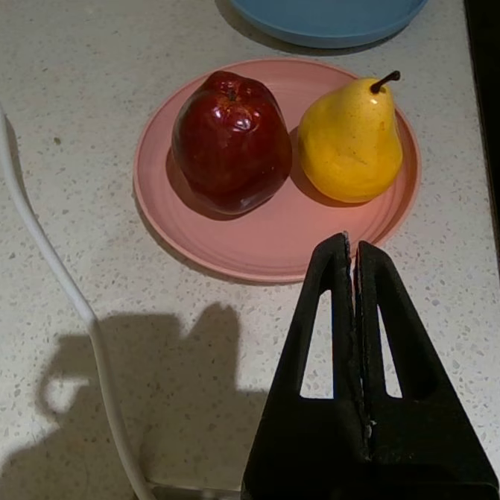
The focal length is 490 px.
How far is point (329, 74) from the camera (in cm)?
38.7
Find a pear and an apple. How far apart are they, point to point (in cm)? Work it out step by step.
Pear: pixel (349, 142), depth ~ 29.2 cm
Apple: pixel (229, 133), depth ~ 27.1 cm
Difference across the image ~ 6.9 cm
Depth difference = 29.2 - 27.1 = 2.1 cm
Straight-line distance = sqrt(difference across the image**2 + depth difference**2) = sqrt(6.9**2 + 2.1**2) = 7.2 cm
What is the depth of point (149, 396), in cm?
27.9
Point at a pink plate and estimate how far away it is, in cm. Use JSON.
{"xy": [253, 247], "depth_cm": 32.4}
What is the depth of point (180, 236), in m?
0.32
